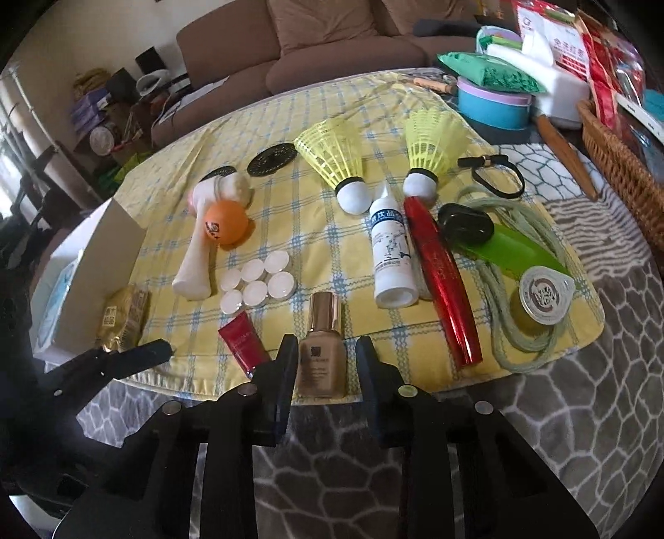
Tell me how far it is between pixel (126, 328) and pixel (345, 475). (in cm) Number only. 20.5
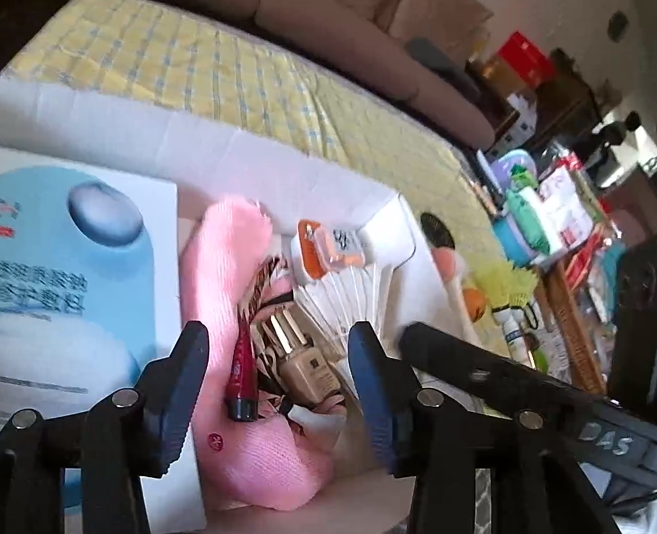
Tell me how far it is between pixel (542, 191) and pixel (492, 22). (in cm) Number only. 173.4
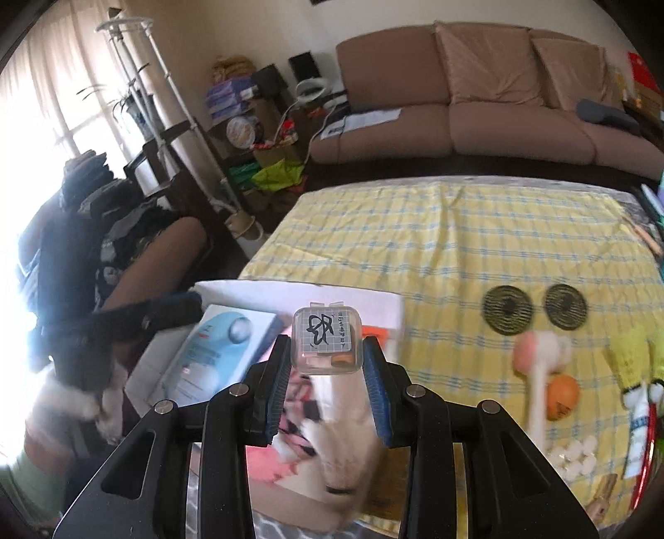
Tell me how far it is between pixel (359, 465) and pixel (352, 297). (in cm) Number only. 14.8
